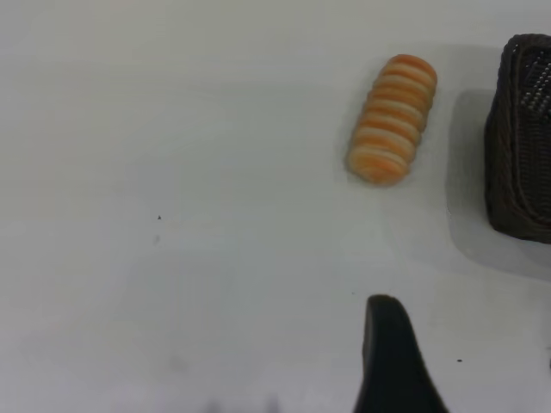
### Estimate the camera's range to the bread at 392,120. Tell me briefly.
The estimated depth of the bread at 392,120 from the camera is 51 cm.

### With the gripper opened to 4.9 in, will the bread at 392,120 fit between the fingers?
Yes

